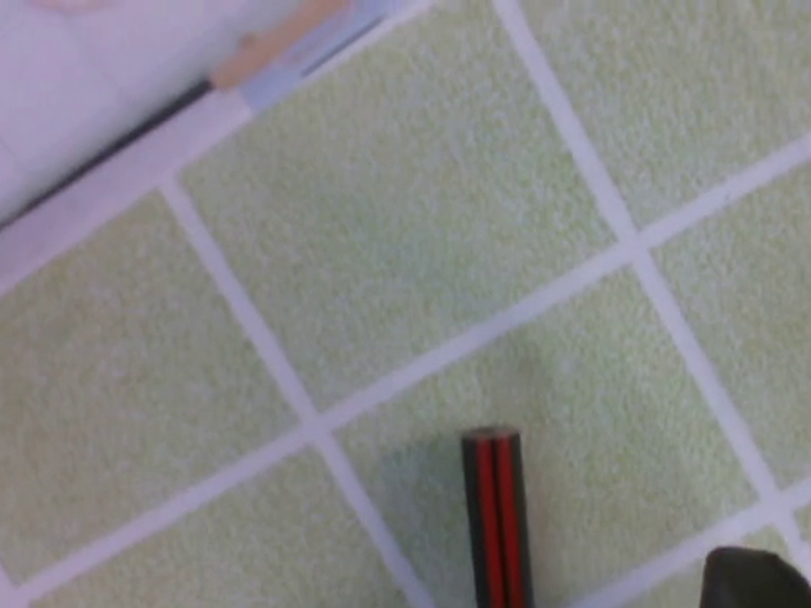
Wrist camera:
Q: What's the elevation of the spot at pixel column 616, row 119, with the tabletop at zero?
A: 0 mm
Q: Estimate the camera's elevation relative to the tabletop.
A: 132 mm
